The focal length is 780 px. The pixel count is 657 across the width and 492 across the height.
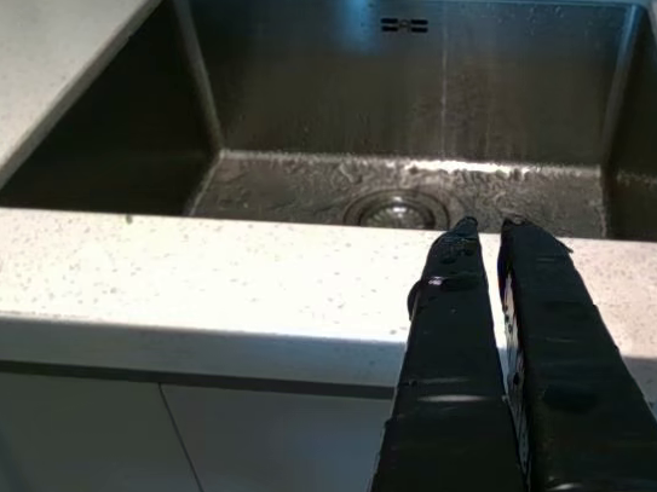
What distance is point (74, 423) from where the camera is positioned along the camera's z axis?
22.18 inches

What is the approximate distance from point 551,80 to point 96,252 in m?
0.531

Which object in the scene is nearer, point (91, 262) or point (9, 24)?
point (91, 262)

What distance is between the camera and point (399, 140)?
91.8 cm

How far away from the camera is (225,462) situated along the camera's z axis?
1.844 feet

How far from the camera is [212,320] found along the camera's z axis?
1.500ft

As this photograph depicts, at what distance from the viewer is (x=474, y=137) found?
896 mm

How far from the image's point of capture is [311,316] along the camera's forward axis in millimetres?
450

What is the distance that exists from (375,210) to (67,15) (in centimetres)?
35.7

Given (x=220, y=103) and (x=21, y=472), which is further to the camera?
(x=220, y=103)

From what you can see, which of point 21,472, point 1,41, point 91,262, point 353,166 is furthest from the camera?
point 353,166

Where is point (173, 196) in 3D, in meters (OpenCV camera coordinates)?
(-0.160, -0.050, 0.862)

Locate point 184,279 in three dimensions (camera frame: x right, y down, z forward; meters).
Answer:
(-0.084, 0.021, 0.487)

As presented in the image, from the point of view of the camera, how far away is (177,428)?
1.788 ft

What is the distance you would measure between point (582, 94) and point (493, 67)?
0.103m

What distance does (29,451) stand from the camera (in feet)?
1.973

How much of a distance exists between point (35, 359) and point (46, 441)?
115 millimetres

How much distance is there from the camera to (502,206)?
2.816 feet

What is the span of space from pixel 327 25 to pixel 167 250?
0.428 metres

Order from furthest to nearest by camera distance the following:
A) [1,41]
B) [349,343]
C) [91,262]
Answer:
[1,41], [91,262], [349,343]

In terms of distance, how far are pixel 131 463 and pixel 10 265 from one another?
0.173 m

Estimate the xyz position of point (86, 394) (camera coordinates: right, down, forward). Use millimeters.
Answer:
(-156, 98, 536)

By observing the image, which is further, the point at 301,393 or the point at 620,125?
the point at 620,125
